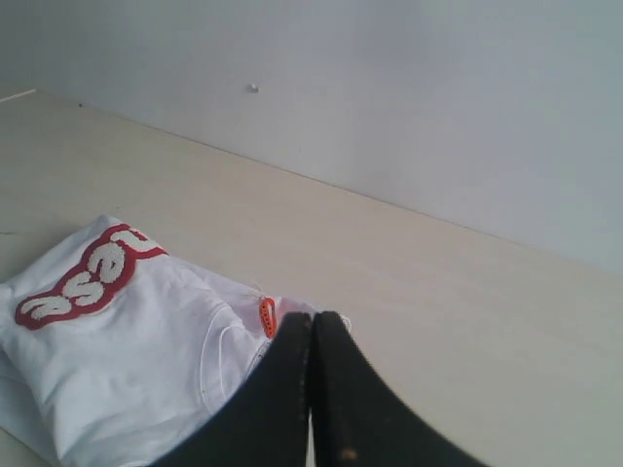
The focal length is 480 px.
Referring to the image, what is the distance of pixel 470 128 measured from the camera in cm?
57.7

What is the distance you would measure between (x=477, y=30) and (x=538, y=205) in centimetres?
22.5

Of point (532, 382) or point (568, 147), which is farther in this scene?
point (568, 147)

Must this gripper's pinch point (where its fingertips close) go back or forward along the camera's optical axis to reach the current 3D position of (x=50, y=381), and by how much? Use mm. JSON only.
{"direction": "forward", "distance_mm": 274}

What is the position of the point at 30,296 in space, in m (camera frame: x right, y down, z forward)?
(-0.279, 0.080, 0.484)

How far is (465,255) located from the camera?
1.967ft

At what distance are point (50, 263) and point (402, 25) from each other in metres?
0.467

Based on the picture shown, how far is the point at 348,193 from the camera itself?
0.701 m

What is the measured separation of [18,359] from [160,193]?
304 millimetres

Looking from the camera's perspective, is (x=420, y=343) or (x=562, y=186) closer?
(x=420, y=343)

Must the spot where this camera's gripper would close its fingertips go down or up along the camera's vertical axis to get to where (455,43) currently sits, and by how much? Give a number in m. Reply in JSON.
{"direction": "up", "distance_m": 0.221}

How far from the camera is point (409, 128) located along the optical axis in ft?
2.013

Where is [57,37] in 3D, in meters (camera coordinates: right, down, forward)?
(-0.427, -0.303, 0.821)

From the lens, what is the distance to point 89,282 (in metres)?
0.508

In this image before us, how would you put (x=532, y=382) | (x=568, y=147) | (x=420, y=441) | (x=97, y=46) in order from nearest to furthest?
(x=420, y=441) < (x=532, y=382) < (x=568, y=147) < (x=97, y=46)

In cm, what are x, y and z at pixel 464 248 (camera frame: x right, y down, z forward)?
(19.6, 4.1, 61.1)

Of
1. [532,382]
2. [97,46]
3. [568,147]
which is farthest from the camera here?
[97,46]

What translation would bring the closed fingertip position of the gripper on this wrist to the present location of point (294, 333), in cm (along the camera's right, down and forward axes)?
(-0.3, -0.7, -1.8)

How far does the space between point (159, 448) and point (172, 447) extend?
0.033ft

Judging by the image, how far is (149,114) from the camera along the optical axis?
0.828 m

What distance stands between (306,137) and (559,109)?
325 mm

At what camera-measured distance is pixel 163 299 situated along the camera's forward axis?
49.1 centimetres

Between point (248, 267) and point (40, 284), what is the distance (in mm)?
215

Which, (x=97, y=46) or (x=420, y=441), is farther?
(x=97, y=46)

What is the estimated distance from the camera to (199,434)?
0.068 meters

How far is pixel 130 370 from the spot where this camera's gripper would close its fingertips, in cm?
36.0

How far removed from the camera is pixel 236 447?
2.53 inches
